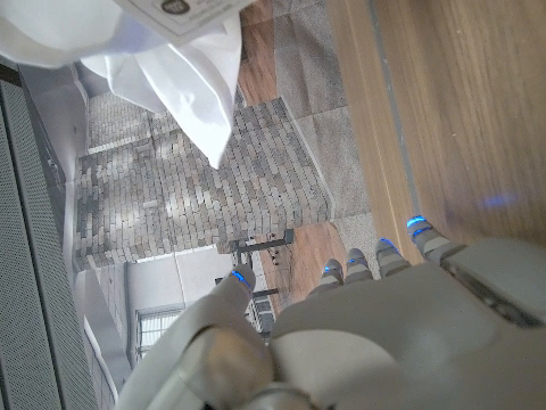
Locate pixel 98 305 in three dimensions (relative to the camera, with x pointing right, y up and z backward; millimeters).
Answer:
(-476, -255, -711)

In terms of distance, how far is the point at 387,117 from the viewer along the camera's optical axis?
0.285 meters

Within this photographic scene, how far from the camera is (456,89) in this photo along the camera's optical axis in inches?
5.72

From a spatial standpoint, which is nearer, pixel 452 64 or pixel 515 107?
pixel 515 107

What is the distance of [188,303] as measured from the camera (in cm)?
65.5

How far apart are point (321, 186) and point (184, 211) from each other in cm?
34.5

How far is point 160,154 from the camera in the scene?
2.165 feet

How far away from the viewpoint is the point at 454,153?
160mm

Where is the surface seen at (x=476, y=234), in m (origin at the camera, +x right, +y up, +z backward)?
(0.129, -0.017, -0.152)

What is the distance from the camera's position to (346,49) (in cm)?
42.9

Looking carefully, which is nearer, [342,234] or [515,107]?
[515,107]

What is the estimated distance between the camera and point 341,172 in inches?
21.92

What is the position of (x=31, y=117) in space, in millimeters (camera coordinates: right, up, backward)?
(-661, 217, -747)

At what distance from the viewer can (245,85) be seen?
600mm

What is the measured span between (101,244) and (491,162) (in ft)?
2.699

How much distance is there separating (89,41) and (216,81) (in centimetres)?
4.7

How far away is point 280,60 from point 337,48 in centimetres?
13.1

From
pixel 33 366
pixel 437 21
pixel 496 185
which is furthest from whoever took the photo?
pixel 33 366

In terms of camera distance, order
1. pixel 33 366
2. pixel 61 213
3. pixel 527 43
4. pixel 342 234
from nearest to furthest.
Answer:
pixel 527 43, pixel 342 234, pixel 61 213, pixel 33 366

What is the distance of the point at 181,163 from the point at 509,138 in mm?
635

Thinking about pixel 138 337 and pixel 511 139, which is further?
pixel 138 337

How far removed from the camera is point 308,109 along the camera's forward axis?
1.870 feet

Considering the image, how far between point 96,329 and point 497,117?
3.000 feet
